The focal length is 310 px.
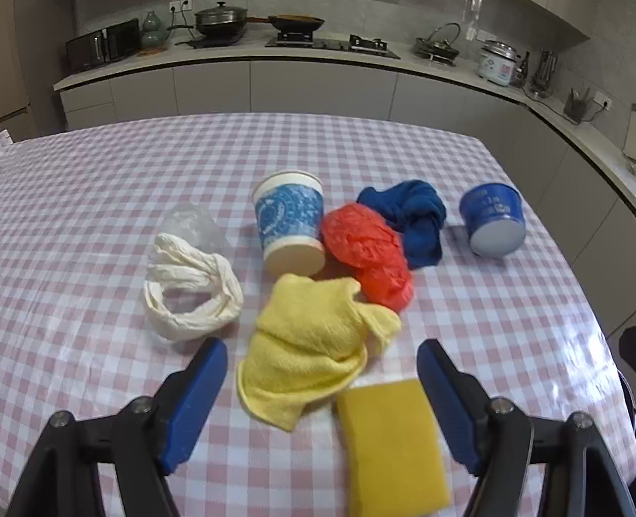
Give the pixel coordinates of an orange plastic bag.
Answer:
(370, 253)

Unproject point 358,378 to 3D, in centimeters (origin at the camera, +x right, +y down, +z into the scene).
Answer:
(3.0, 8.8, 21.4)

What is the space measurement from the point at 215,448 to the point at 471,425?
0.561 feet

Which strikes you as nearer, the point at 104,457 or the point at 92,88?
the point at 104,457

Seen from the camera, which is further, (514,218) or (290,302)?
(514,218)

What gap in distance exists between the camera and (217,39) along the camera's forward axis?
4.426 feet

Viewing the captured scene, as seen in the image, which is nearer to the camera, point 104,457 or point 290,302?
point 104,457

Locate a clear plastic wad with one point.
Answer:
[190, 223]

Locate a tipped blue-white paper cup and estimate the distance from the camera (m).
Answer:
(289, 229), 0.241 m

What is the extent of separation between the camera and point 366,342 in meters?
0.207

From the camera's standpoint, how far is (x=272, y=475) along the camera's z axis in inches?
6.37

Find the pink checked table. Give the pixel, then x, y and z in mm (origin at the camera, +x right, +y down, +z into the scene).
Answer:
(74, 231), at (-296, -34, 288)

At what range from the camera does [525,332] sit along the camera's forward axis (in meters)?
0.246

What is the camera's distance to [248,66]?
1309 mm

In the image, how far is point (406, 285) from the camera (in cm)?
23.9

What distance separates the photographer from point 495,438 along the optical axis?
0.197ft

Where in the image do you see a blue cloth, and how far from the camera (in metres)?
(416, 218), 0.299 metres

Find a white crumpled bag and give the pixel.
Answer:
(190, 292)

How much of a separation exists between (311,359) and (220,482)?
0.106 meters

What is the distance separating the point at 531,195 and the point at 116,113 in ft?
8.204

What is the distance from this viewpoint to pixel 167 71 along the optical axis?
4.171 feet

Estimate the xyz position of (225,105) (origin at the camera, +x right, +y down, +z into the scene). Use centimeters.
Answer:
(-49.8, -83.0, 146.5)

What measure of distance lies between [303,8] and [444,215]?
1933 millimetres
